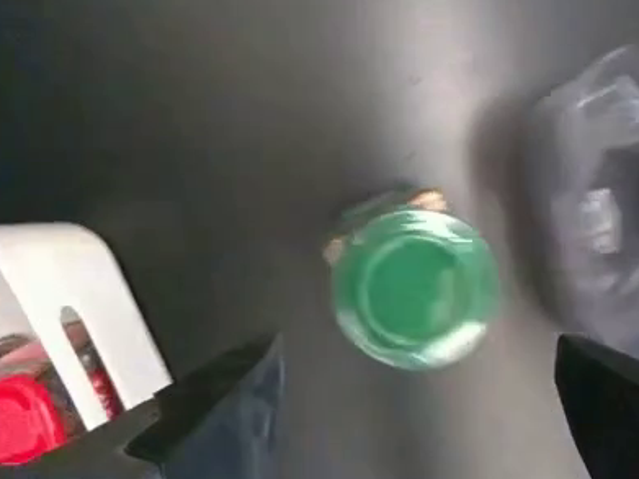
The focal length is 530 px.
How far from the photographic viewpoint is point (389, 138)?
0.237 metres

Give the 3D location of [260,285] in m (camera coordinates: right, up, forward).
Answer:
(-0.027, -0.022, 0.251)

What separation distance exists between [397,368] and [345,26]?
0.517 feet

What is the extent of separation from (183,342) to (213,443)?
192 mm

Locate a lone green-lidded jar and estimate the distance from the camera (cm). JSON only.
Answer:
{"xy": [415, 286], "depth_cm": 12.7}

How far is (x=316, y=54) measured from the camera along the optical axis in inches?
9.19

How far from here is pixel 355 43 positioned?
232mm

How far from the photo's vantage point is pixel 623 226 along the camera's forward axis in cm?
23.2

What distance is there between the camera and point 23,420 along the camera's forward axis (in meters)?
0.175

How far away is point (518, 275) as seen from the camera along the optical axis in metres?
0.242

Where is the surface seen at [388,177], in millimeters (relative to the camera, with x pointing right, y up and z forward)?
(32, 28, 239)

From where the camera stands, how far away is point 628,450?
0.241ft

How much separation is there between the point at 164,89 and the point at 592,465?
21.8 cm

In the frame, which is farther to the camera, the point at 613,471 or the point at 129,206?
the point at 129,206

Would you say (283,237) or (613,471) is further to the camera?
(283,237)

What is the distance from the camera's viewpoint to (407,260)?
0.416ft

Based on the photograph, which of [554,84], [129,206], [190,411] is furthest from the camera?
[129,206]

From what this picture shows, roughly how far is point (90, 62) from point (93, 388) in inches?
5.44
